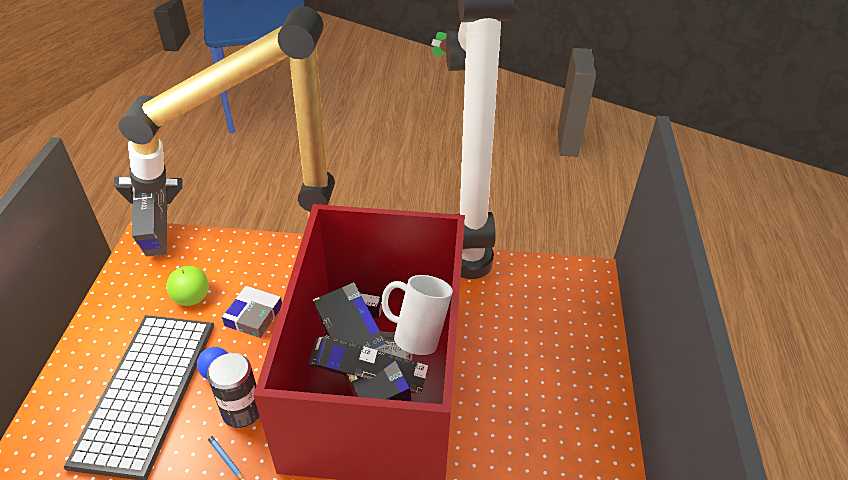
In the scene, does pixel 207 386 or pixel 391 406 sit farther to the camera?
pixel 207 386

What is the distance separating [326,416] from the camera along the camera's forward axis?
92.0 centimetres

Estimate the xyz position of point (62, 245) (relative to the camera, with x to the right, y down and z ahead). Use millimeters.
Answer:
(-719, 11, 1360)

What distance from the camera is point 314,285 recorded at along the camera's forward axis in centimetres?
117.5

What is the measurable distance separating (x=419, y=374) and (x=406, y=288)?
0.427 ft

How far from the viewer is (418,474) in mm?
1013

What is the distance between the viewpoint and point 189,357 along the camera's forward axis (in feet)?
3.892

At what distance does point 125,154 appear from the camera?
300.2 cm

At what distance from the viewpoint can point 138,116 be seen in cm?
109.4

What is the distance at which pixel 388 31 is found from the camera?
149.59 inches

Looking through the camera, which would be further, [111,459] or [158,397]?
[158,397]

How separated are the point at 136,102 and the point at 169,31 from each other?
2.714m

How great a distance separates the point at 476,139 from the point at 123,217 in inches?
79.26

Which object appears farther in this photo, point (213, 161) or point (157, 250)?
point (213, 161)

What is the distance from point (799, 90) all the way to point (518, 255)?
2.099m

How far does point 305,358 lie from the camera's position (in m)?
1.147

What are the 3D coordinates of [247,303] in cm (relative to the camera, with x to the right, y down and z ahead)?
(-32.5, 11.7, 126.0)
